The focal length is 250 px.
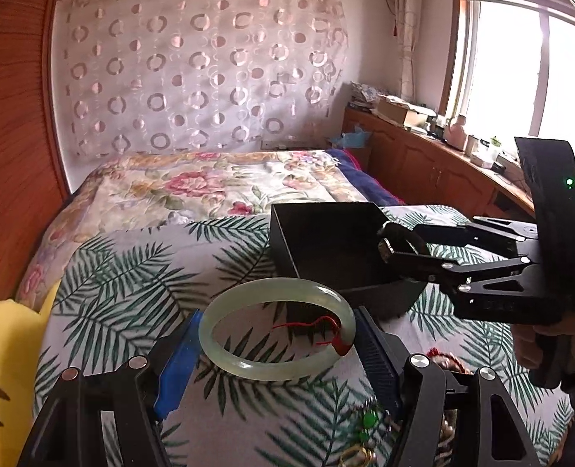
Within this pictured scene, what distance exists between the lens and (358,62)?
1827 mm

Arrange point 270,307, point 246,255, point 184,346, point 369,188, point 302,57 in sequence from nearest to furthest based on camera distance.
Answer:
point 184,346
point 270,307
point 246,255
point 369,188
point 302,57

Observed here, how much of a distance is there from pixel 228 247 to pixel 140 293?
115 mm

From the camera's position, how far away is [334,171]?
1283 millimetres

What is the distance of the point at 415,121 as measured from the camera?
5.009 feet

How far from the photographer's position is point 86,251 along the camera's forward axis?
0.25 m

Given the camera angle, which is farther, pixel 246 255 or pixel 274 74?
pixel 274 74

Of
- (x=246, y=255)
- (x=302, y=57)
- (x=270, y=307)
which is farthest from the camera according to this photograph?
(x=302, y=57)

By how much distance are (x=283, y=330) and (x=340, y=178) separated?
3.626 ft

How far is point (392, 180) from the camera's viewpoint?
5.669 feet

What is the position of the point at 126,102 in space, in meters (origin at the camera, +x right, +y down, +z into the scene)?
(-1.191, -1.006, 1.432)

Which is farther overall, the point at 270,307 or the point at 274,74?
the point at 274,74

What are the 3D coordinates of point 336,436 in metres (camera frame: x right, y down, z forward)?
(0.037, 0.146, 0.138)

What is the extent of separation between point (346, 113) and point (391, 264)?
7.358 feet

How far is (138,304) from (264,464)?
18.3 centimetres

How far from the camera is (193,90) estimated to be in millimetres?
1596

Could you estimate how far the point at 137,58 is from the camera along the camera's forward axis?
1271 mm

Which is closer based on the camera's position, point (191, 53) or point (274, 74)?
point (191, 53)

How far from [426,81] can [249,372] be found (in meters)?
2.31

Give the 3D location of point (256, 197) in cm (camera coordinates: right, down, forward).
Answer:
(-11.7, -13.9, 97.1)

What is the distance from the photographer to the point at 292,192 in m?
1.04

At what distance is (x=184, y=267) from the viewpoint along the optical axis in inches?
10.16

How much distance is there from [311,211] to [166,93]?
6.106 ft
